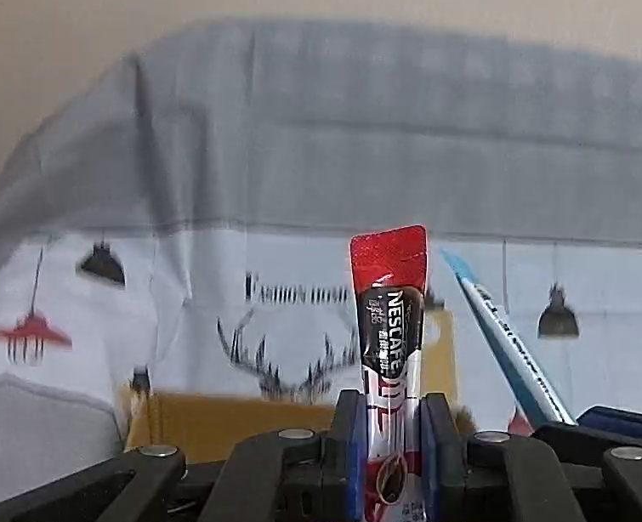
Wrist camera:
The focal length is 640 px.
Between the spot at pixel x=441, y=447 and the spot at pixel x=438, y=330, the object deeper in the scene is the spot at pixel x=438, y=330.
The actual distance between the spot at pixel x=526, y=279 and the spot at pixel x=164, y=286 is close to 16.9 inches.
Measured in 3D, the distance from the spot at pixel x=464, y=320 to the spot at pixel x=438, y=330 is 1.4 inches.
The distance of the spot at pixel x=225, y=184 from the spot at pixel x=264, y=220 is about 2.4 inches.
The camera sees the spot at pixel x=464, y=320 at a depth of 28.8 inches.
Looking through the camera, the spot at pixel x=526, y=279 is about 29.4 inches away.
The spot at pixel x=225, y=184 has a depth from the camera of 28.0 inches.
